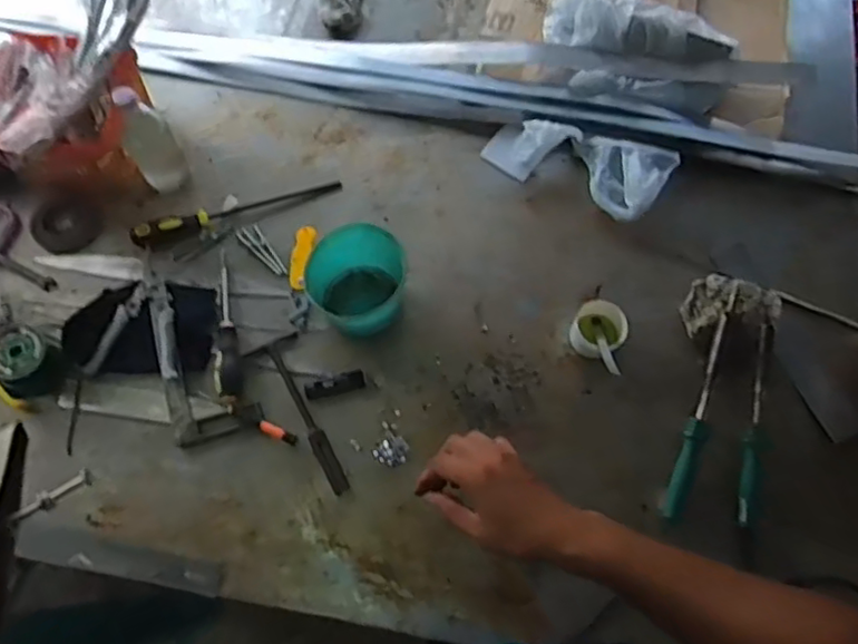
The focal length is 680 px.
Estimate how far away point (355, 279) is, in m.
0.862
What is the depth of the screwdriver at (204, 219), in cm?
98.8
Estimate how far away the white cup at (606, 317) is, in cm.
90.4
